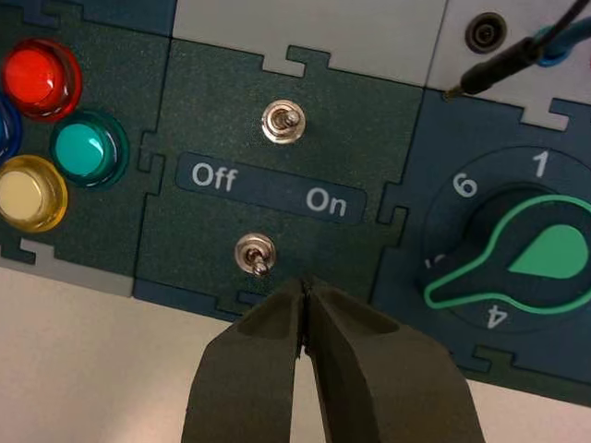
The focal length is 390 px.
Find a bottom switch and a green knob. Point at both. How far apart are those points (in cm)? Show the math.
Bottom switch: pixel (255, 253), depth: about 16.3 cm
Green knob: pixel (537, 258), depth: about 13.2 cm
Gap in the image plane: about 9.7 cm
Depth gap = 16.3 - 13.2 = 3.1 cm
Distance = sqrt(gap in the image plane^2 + depth gap^2) = sqrt(9.7^2 + 3.1^2) = 10.2 cm
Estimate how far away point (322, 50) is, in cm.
14.9
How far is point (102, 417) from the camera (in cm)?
26.9
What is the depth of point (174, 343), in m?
0.252
